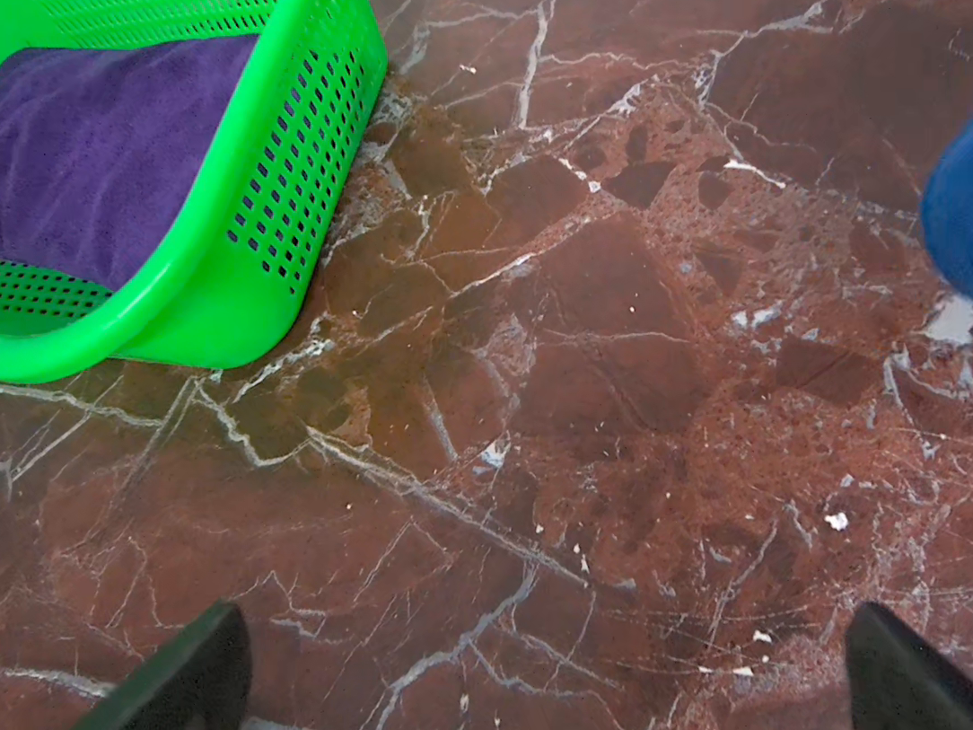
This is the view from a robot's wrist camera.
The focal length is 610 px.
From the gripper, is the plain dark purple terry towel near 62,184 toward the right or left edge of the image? left
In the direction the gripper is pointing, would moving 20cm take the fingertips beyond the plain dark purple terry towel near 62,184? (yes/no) no
